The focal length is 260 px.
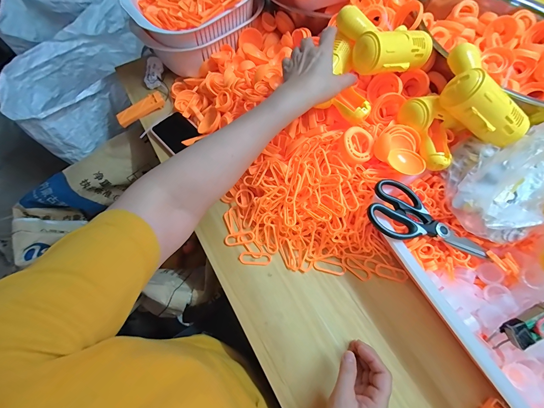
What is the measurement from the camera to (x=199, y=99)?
575 millimetres

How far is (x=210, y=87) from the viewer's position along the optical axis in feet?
1.812

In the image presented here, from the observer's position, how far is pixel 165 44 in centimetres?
55.2

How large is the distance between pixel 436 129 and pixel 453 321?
11.20 inches

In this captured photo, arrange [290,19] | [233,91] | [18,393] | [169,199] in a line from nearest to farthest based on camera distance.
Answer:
[18,393] < [169,199] < [233,91] < [290,19]

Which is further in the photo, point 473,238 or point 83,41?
point 83,41

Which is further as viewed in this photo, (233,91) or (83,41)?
(83,41)

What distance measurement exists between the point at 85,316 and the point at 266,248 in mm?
298

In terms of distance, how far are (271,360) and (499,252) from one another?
1.229ft

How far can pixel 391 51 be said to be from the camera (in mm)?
387

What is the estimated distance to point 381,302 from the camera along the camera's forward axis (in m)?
0.426

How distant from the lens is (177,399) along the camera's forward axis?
237 millimetres

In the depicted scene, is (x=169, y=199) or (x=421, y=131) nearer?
(x=169, y=199)

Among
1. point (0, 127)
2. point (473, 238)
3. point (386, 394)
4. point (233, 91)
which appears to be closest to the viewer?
point (386, 394)

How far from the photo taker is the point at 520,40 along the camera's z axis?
0.553m

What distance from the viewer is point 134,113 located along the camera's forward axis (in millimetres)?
583

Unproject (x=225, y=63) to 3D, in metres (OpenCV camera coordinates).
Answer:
(-0.102, -0.308, 0.568)

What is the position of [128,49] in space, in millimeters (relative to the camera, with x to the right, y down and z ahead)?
(-464, -502, 841)

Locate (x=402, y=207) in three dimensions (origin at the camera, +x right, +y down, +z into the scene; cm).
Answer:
(18.9, 0.5, 37.7)

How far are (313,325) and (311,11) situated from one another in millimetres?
629

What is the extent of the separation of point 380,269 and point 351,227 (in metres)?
0.090

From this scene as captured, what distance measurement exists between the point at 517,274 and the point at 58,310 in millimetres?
510

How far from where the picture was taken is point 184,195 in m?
0.295
